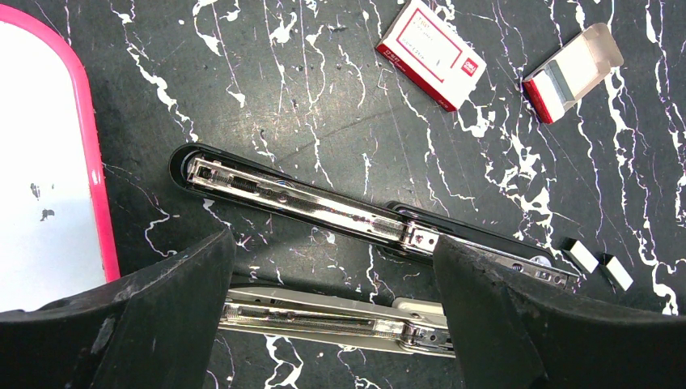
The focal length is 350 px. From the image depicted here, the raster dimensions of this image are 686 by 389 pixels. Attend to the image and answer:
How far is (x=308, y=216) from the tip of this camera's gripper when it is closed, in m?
0.05

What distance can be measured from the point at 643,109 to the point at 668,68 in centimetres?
4.2

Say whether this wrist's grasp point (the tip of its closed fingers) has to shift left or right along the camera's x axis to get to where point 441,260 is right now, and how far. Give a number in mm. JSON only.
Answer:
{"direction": "right", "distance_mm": 43}

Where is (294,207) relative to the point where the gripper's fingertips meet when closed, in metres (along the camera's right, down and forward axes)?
(-0.021, -0.012, 0.048)

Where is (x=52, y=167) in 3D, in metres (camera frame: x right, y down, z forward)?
(-0.113, -0.012, 0.137)

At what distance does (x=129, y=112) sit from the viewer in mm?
194

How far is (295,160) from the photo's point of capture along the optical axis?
0.726ft

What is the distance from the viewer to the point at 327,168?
22.8 cm

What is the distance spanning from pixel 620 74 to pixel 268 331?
33.6 cm

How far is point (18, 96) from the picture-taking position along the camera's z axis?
0.13 m

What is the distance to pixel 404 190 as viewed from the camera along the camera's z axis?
244 millimetres

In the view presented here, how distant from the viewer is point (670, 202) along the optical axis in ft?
1.04

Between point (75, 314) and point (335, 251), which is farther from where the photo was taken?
point (335, 251)

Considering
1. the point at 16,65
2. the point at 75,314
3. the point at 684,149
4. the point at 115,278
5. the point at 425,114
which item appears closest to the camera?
the point at 75,314

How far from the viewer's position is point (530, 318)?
7.4 cm

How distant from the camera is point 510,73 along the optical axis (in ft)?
0.84

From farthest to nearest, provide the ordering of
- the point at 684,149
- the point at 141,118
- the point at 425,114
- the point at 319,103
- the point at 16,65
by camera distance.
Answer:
1. the point at 684,149
2. the point at 425,114
3. the point at 319,103
4. the point at 141,118
5. the point at 16,65

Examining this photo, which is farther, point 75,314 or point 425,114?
point 425,114

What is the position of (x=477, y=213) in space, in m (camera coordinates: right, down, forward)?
(0.106, 0.012, 0.262)

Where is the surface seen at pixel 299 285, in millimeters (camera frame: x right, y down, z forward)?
(-24, 58, 231)

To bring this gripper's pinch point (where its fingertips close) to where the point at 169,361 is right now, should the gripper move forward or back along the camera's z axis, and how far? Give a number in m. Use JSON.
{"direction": "back", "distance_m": 0.055}

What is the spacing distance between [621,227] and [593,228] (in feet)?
0.11

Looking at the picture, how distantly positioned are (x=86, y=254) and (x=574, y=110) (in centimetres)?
33.7

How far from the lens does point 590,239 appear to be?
0.969 feet

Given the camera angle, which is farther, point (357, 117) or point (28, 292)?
point (357, 117)

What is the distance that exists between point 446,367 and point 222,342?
17.1 centimetres

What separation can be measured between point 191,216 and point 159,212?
1.8 centimetres
